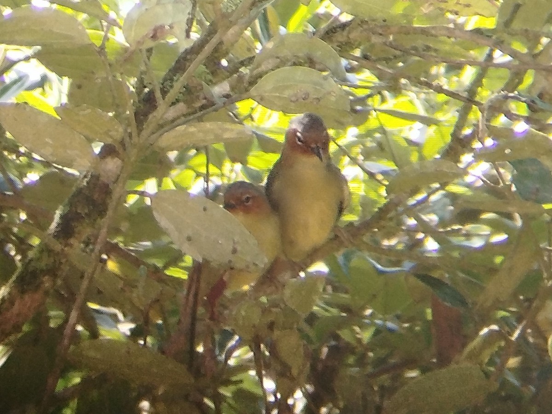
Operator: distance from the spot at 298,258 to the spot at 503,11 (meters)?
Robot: Somewhere around 0.200 m.
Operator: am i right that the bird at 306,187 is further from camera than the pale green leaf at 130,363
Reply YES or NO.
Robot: YES.
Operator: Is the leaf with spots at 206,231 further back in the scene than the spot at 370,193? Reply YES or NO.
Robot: NO.
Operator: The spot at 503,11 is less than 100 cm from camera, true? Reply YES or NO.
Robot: YES.
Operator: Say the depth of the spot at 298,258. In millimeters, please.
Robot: Roughly 595 mm.
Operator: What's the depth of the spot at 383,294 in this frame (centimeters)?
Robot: It's about 57.1 cm away.
